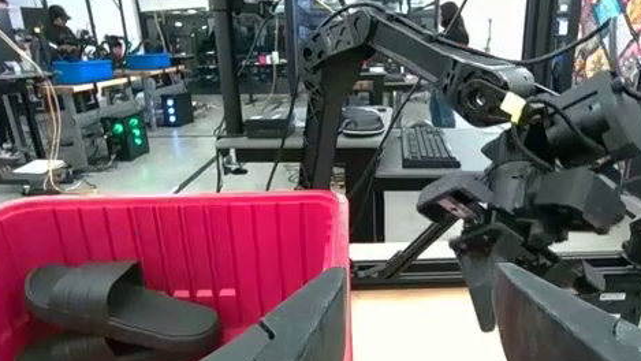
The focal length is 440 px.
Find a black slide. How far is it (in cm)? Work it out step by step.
Pixel: (90, 298)
Edge pixels: (26, 279), (218, 322)
Apparent span = sqrt((218 - 26)**2 + (322 - 279)**2) = 197 px
Physical span ~ 22.9 cm
Depth = focal length * physical span / apparent span = 440 * 22.9 / 197 = 51.1 cm
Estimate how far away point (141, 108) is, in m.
4.88
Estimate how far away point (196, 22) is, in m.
5.70
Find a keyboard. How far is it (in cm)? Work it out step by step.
Pixel: (427, 153)
Edge pixels: (402, 146), (448, 146)
Apparent span = 448 - 402 = 46 px
Physical span ~ 13.3 cm
Depth = focal length * physical span / apparent span = 440 * 13.3 / 46 = 127.2 cm
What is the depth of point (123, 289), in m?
0.55
